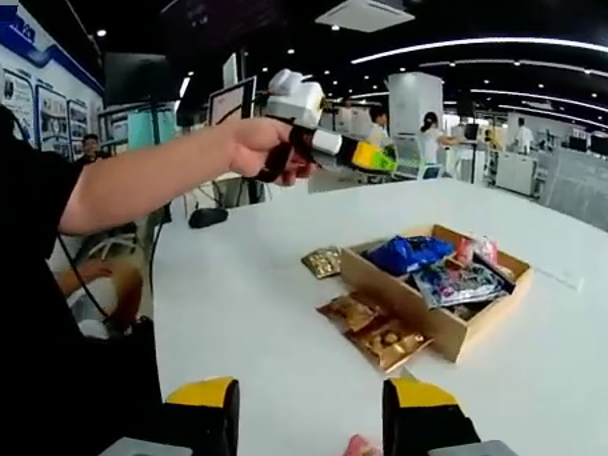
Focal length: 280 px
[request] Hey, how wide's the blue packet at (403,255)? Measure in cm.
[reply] ~3.8 cm.
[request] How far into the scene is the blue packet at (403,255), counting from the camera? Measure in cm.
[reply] ~29.0 cm.
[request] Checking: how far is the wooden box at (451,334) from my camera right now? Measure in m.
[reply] ~0.233 m.
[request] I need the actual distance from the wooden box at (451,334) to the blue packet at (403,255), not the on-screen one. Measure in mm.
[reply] ~99 mm.
